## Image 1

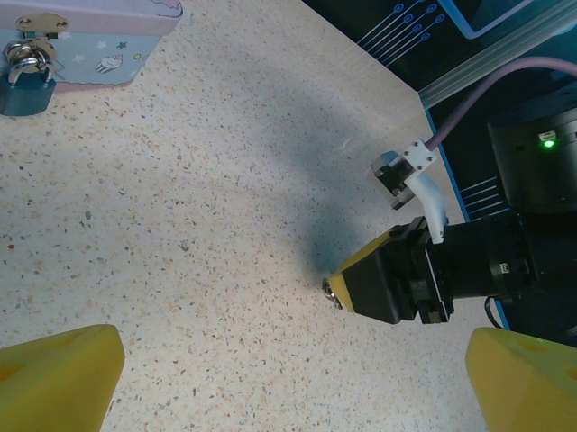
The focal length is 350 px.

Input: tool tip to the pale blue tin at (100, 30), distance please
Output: The fingertips are 19.4 centimetres from the pale blue tin at (100, 30).
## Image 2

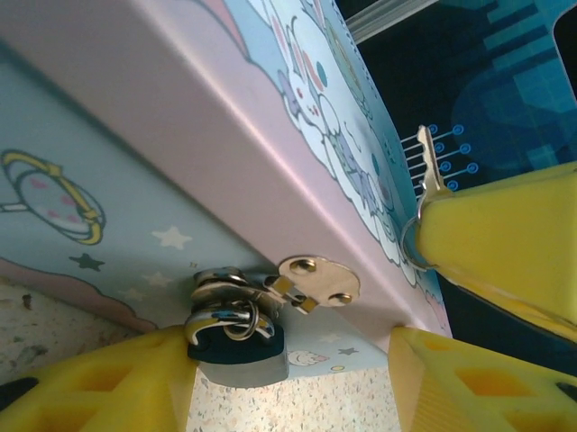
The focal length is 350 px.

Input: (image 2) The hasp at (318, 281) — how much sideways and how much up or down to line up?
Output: Move 0.5 centimetres to the right and 2.7 centimetres up to align with the hasp at (318, 281).
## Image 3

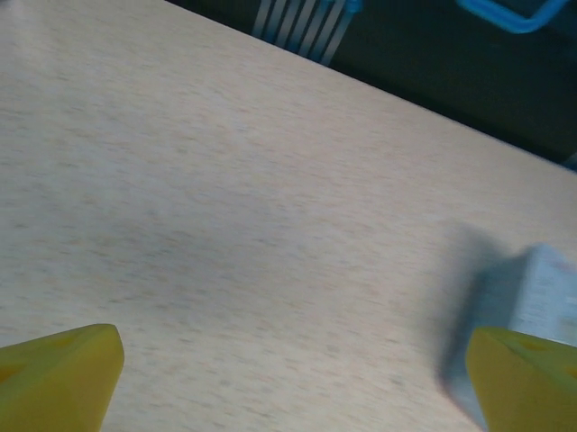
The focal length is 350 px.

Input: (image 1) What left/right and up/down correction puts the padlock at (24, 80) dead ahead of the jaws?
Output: It needs 14.2 centimetres to the left and 5.3 centimetres up.
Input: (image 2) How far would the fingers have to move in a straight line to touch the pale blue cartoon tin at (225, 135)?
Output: Close to 6.5 centimetres.
